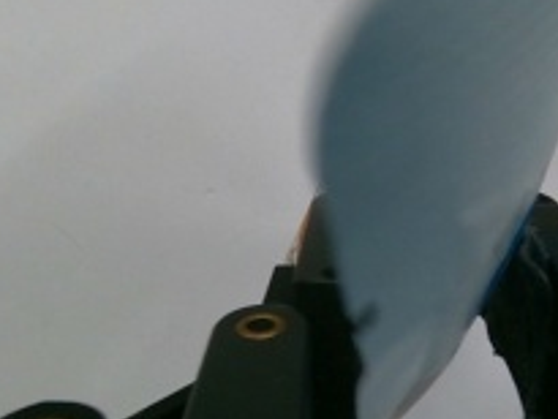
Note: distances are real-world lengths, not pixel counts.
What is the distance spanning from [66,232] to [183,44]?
0.100 meters

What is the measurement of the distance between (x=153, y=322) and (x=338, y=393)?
0.140 m

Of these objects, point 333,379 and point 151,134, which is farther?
point 151,134

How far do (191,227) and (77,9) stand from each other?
11.8cm

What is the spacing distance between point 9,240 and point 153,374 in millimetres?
71

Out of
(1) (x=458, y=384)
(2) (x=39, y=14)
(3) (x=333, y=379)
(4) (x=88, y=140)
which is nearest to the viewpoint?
(3) (x=333, y=379)

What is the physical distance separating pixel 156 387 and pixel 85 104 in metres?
0.119

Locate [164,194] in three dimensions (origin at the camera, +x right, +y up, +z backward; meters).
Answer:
(-0.043, 0.006, -0.237)

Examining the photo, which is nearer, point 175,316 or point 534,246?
point 534,246

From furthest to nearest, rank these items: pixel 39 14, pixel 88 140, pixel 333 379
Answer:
pixel 39 14, pixel 88 140, pixel 333 379

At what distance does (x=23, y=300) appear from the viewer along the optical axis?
213mm

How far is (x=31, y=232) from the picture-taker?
0.739 ft

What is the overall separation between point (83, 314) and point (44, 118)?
84 mm

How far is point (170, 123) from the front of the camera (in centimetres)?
25.3

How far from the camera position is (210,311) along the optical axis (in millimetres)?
216

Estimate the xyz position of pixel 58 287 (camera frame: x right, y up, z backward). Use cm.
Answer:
(-7.5, -2.7, -21.7)

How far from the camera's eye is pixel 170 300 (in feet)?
0.712

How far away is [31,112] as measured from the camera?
0.250 metres

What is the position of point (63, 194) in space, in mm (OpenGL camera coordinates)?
(-78, 5, -234)

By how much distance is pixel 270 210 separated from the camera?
0.237 m

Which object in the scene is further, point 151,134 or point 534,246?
point 151,134

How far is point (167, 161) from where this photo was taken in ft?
0.800

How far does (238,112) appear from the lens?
0.258m
